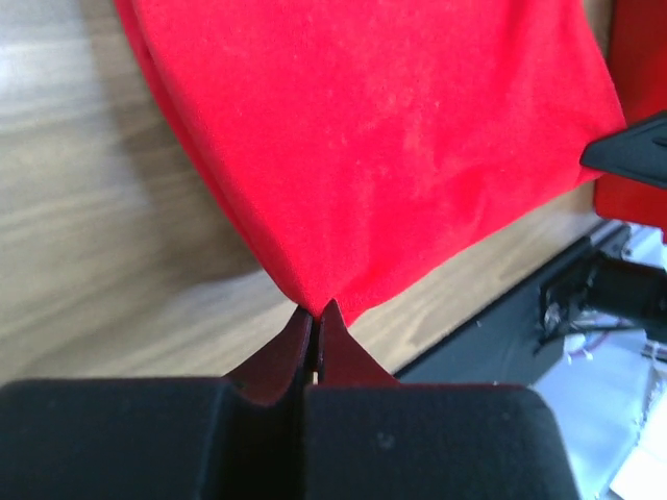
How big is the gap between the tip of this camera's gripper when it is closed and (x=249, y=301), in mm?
60

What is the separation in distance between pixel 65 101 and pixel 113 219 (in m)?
0.042

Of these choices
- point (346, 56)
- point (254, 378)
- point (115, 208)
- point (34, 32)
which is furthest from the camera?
point (346, 56)

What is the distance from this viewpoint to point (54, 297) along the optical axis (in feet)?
0.481

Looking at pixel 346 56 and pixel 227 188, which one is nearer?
pixel 227 188

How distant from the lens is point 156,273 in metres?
0.167

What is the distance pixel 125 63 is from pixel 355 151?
97 mm

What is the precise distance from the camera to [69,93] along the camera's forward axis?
0.444 ft

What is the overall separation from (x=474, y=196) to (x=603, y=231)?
1.076 ft

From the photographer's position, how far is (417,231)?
0.207m

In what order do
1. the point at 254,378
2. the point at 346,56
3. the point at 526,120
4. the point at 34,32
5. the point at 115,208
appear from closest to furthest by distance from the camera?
the point at 254,378, the point at 34,32, the point at 115,208, the point at 346,56, the point at 526,120

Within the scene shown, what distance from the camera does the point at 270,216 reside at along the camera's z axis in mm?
162

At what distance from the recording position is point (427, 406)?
1.24 inches

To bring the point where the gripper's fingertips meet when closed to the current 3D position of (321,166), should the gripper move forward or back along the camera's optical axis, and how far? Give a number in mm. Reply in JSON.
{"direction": "forward", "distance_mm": 28}

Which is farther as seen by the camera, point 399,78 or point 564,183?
point 564,183

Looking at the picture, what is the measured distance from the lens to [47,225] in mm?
140

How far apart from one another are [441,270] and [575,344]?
293mm

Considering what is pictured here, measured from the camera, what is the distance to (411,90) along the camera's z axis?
20.1cm

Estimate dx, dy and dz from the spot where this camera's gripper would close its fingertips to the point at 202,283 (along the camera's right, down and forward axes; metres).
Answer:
(-0.053, -0.006, 0.031)

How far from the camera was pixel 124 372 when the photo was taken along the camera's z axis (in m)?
0.168

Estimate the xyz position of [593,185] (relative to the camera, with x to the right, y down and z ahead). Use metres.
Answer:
(0.263, -0.071, 0.414)

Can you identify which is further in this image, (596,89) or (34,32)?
(596,89)

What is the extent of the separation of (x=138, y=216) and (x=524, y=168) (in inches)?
8.19

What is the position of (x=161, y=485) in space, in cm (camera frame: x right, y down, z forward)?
(-1.2, 1.6, 2.8)

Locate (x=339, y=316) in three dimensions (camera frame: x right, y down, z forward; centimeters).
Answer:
(0.1, 1.8, 12.1)

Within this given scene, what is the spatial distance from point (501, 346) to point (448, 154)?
0.722 ft

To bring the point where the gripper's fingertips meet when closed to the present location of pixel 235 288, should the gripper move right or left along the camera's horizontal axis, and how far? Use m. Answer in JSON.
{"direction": "left", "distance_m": 0.041}
